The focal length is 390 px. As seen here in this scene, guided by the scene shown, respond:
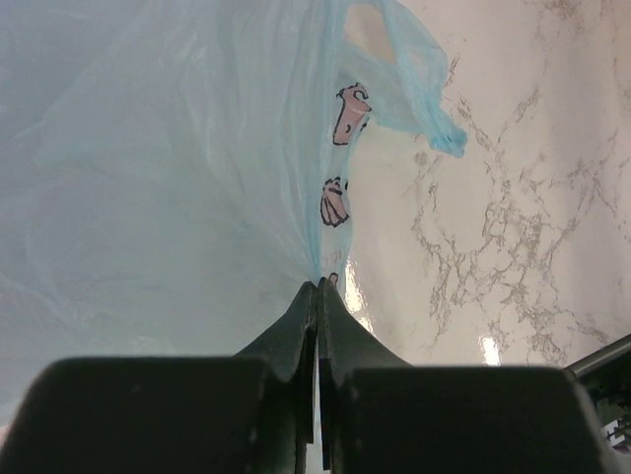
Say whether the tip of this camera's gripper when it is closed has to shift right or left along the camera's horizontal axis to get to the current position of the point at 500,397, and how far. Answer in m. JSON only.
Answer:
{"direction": "right", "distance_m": 0.017}

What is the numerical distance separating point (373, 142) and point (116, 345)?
10.62 inches

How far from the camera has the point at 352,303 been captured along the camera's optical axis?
0.35 meters

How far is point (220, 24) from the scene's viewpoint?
0.940 feet

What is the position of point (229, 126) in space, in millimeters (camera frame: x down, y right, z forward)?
(-87, -72, 300)

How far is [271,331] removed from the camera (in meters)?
0.10

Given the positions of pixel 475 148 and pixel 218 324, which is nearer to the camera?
pixel 218 324

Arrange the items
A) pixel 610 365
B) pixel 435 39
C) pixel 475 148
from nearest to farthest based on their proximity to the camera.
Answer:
pixel 435 39 → pixel 475 148 → pixel 610 365

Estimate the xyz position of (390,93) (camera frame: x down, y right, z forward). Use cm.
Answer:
(-12.3, 5.9, 32.7)

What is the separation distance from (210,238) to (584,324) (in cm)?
41.8

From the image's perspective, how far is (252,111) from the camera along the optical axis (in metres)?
0.30

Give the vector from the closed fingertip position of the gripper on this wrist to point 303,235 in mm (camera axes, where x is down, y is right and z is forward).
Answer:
(-21, -13, 173)

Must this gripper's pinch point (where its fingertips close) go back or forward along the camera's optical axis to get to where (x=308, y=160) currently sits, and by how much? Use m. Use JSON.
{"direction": "forward", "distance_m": 0.164}

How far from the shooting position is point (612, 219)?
41.9 centimetres

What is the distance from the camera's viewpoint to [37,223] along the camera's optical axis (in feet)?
0.91

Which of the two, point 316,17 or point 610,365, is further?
point 610,365

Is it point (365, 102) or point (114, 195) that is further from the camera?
point (365, 102)

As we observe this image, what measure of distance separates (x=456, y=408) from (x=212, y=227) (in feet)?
0.98

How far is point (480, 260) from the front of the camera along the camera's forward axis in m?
0.38

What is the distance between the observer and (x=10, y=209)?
273mm

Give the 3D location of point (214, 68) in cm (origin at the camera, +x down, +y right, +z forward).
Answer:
(-12.8, -8.1, 29.1)

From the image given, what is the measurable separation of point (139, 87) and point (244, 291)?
0.575ft

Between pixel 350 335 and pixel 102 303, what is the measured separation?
274 millimetres

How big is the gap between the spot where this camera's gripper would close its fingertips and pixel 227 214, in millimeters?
183

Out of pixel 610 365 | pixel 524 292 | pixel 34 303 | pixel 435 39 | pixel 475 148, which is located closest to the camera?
pixel 34 303

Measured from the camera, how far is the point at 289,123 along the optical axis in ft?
1.01

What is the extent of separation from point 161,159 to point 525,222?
0.35 metres
